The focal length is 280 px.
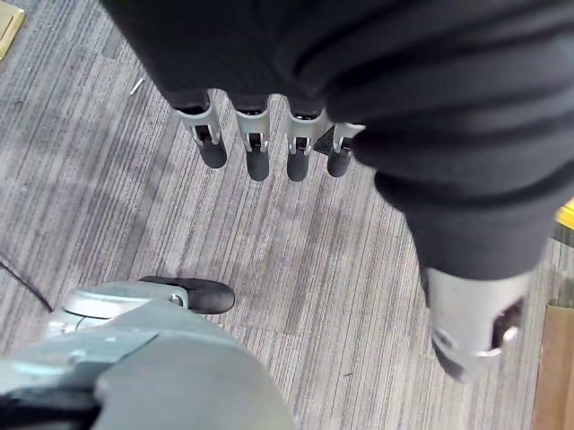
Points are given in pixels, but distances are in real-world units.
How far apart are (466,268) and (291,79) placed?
61 millimetres

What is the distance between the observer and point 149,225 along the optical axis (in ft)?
1.783

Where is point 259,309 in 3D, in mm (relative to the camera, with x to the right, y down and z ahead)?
(-70, 170, 596)

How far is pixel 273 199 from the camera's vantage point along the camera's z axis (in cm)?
61.5

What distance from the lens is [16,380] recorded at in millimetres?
120

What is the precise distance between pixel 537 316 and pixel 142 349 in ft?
3.569

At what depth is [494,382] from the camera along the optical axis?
77.4 centimetres

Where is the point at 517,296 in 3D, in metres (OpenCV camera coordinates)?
(0.051, 0.015, 0.063)

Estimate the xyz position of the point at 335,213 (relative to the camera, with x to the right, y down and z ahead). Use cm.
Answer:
(10.3, -4.0, 65.6)

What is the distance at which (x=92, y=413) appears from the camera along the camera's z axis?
0.112 meters

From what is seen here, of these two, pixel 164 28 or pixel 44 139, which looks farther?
pixel 44 139

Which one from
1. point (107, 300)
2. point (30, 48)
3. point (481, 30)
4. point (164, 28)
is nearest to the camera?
point (481, 30)

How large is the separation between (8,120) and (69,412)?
0.626 meters

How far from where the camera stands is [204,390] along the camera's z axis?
0.125m

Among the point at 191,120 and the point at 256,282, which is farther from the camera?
the point at 256,282

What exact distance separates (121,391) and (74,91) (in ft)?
2.034

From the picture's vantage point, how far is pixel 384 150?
0.197ft

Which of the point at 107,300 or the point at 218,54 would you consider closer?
the point at 218,54

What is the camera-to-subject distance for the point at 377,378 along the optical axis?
668mm

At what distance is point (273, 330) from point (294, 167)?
49.4 cm

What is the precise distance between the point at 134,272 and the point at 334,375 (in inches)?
18.97

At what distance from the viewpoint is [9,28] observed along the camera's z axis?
1.631 feet

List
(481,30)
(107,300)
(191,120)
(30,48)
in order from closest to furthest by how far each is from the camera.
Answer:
(481,30) < (191,120) < (107,300) < (30,48)
